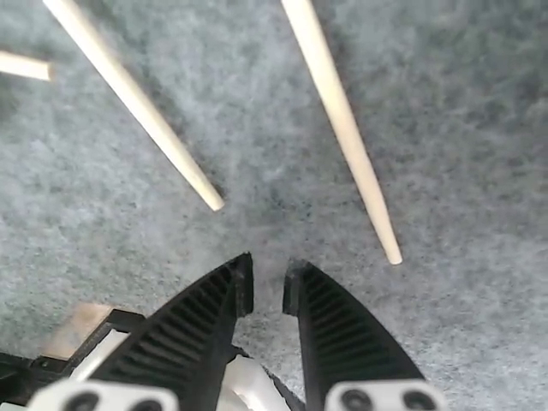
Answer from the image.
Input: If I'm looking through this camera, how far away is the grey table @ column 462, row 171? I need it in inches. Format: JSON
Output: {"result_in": 4.2}
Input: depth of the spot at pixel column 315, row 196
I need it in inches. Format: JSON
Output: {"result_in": 4.6}
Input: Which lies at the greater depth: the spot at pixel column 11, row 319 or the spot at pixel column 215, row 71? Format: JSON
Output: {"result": "spot at pixel column 11, row 319"}
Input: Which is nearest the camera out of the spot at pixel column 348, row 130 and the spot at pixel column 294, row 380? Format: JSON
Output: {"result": "spot at pixel column 348, row 130"}
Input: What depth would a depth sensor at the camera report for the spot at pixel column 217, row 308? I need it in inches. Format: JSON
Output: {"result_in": 4.0}
